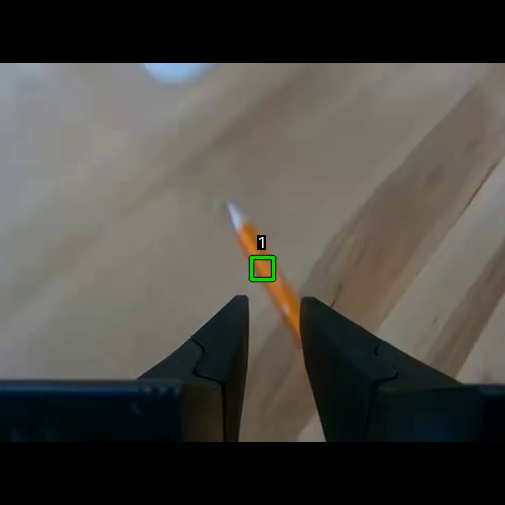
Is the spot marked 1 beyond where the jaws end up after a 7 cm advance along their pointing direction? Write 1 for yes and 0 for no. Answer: 0
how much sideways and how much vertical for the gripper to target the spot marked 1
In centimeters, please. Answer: left 0.4, then up 0.0
